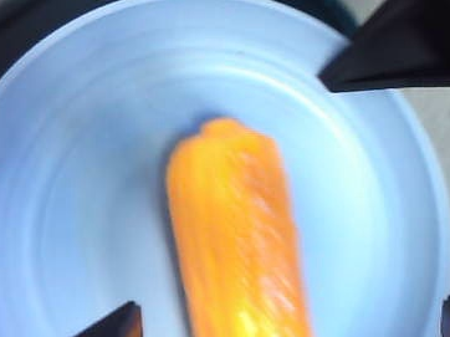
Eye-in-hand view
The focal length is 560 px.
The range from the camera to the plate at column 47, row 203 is 24 centimetres.
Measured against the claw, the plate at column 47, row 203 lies left.
